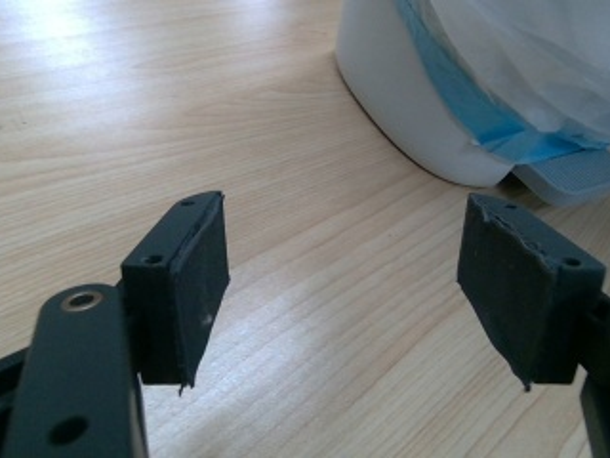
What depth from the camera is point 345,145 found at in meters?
0.25

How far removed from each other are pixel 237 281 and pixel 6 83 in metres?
0.18

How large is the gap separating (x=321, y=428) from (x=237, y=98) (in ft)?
0.65

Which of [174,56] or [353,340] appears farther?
[174,56]

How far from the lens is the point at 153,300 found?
75 mm

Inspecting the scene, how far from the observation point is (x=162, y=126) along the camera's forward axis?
236mm

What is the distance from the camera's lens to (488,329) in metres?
0.10

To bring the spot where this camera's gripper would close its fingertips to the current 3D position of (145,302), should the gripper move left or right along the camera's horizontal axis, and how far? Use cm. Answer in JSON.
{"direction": "left", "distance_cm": 4.2}

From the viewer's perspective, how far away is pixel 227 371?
0.16 meters

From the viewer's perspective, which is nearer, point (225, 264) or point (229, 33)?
point (225, 264)

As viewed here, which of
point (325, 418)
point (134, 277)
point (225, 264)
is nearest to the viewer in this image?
point (134, 277)

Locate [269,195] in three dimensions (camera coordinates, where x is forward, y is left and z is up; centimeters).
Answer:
(21.9, 1.8, 1.8)

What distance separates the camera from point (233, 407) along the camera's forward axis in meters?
0.15

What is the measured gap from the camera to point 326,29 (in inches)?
13.41

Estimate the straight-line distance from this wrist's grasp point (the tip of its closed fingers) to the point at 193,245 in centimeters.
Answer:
4.5

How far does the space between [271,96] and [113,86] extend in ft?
0.31

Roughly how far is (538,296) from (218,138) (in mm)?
198

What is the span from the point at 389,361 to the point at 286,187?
0.10 m

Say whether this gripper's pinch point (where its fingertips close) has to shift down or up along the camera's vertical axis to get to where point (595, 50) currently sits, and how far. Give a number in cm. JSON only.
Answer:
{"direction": "up", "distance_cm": 6.4}

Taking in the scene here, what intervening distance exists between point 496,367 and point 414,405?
45 millimetres

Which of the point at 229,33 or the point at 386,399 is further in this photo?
the point at 229,33

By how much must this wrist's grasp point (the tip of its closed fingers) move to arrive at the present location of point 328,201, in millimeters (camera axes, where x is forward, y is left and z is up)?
(112, 0, 17)

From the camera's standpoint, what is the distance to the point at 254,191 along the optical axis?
0.22 meters

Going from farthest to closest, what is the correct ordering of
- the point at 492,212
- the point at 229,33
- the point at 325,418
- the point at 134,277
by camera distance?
the point at 229,33, the point at 325,418, the point at 492,212, the point at 134,277

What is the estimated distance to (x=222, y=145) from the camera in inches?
9.25

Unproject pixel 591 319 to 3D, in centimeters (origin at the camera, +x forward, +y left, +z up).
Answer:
(7.2, -5.1, -1.6)

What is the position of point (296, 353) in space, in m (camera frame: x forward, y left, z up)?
(0.169, 0.003, -0.051)
